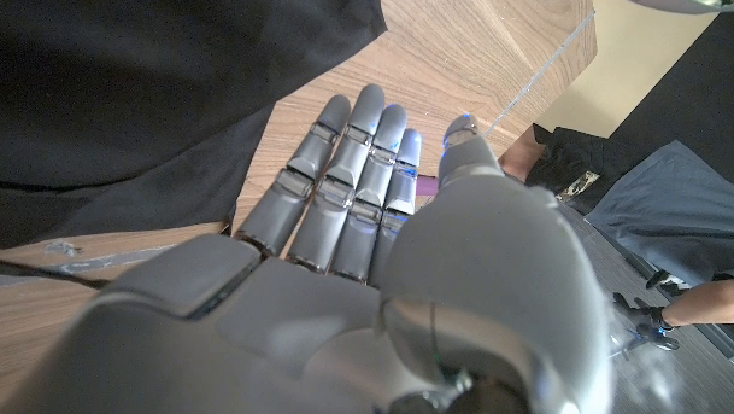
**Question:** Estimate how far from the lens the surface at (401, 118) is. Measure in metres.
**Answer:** Seen from the camera, the surface at (401, 118) lies at a depth of 0.129m.

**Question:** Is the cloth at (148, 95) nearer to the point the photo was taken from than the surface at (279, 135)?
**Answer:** Yes

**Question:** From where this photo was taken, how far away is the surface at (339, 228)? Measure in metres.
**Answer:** The range from the camera to the surface at (339, 228) is 0.103m.

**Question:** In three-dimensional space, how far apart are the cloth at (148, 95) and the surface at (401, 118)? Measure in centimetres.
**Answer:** Taking depth into account, the cloth at (148, 95) and the surface at (401, 118) are 16.0cm apart.

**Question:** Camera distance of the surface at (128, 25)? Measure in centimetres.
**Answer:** The distance between the lens and the surface at (128, 25) is 14.6cm.

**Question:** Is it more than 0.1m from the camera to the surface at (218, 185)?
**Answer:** Yes

